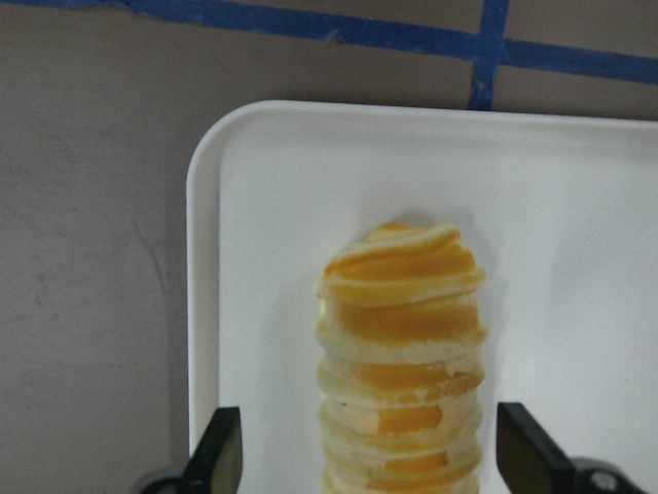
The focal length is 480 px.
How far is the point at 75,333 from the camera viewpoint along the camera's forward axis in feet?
0.67

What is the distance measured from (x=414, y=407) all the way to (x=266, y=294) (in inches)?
2.97

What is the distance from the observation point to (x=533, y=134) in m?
0.19

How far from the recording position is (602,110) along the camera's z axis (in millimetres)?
195

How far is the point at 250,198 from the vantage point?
19.4cm

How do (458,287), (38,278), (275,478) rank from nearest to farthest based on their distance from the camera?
1. (458,287)
2. (38,278)
3. (275,478)

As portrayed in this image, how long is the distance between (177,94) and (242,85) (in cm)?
2.5

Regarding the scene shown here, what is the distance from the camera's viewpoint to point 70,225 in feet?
0.64

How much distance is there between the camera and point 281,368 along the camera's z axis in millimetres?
210

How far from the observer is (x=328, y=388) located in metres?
0.18

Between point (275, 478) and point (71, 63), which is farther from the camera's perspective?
point (275, 478)

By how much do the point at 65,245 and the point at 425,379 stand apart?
153 mm

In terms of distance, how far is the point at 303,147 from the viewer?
0.626 ft

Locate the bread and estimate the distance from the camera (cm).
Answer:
(400,339), 16.7 cm

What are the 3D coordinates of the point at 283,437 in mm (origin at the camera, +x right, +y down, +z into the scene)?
(-22, 87, 217)

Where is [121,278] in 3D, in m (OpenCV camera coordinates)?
(-0.088, 0.013, 0.201)

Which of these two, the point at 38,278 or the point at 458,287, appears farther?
the point at 38,278
